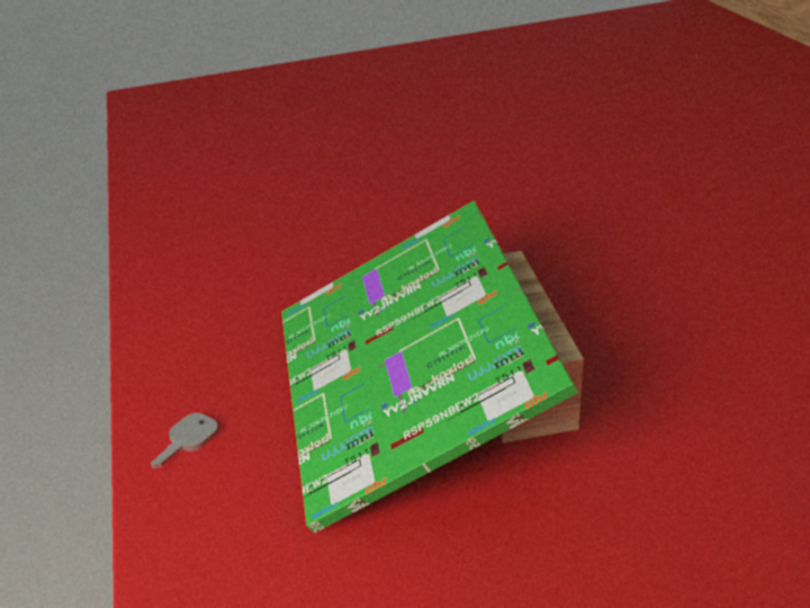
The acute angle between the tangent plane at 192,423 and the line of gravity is 89 degrees.
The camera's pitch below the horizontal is 35 degrees.
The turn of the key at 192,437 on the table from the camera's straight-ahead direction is 37 degrees.
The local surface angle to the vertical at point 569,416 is 0 degrees.
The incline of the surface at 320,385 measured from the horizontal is 25 degrees.
